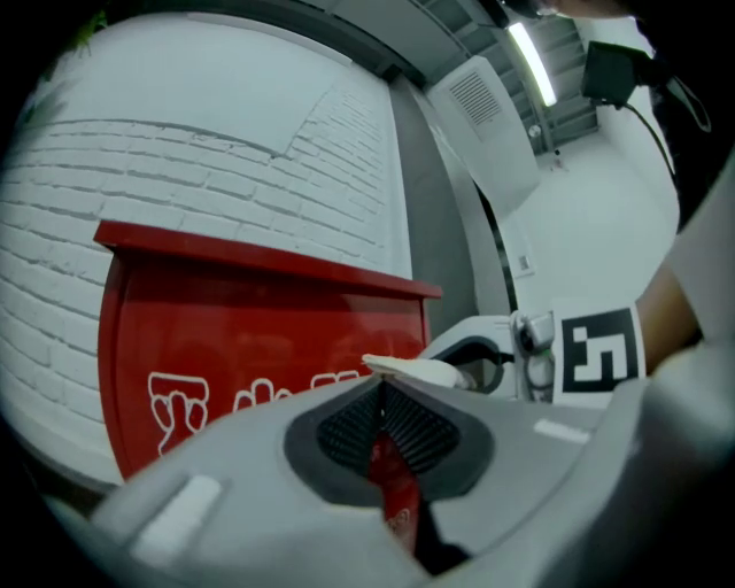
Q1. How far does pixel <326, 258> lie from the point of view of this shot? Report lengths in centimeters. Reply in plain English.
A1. Close to 42cm.

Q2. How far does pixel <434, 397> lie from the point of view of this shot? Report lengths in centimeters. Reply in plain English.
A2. Close to 7cm.

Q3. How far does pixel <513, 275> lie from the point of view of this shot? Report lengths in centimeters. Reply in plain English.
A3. Close to 242cm.

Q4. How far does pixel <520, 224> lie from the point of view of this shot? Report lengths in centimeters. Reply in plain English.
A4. Close to 232cm.

